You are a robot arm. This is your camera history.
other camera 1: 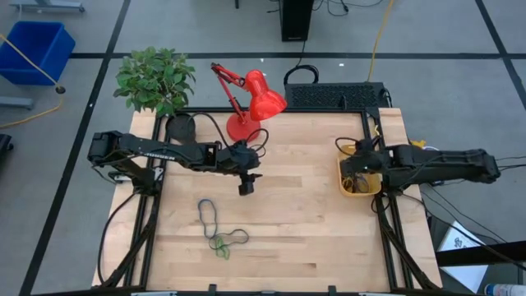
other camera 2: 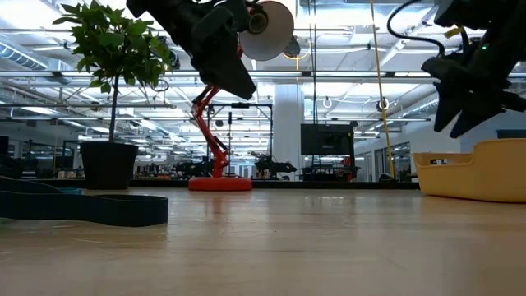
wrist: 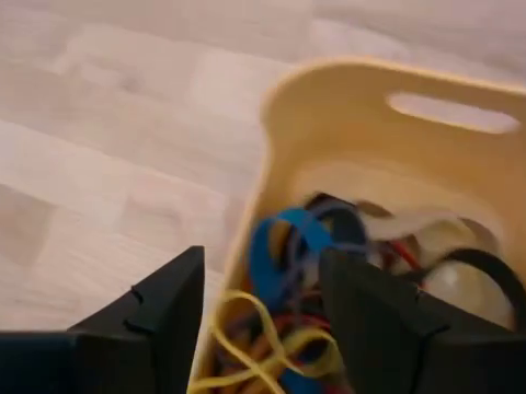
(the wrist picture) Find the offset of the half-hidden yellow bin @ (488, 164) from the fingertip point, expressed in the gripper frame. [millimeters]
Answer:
107 millimeters to the right, then 15 millimeters up, then 57 millimeters forward
